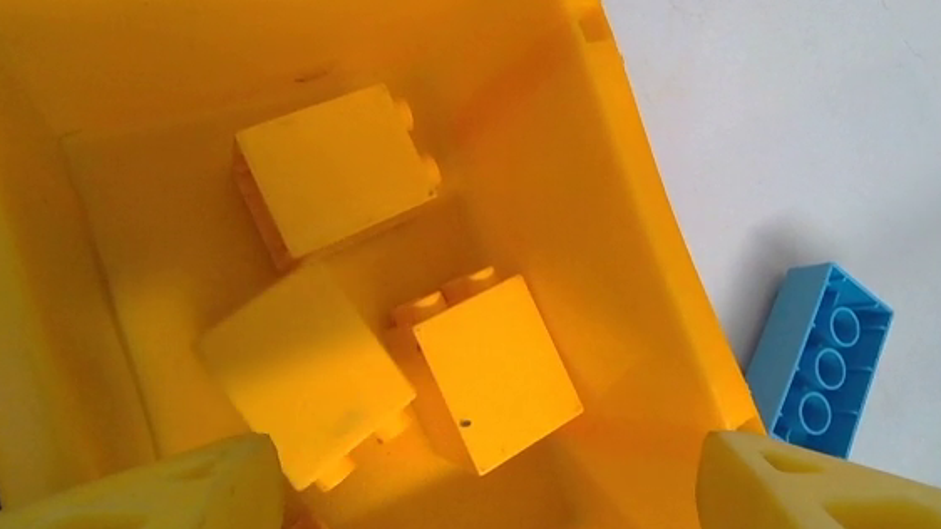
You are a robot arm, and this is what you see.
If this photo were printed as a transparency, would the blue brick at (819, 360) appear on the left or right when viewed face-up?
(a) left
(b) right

b

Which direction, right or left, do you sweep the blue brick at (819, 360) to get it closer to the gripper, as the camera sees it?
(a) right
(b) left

b

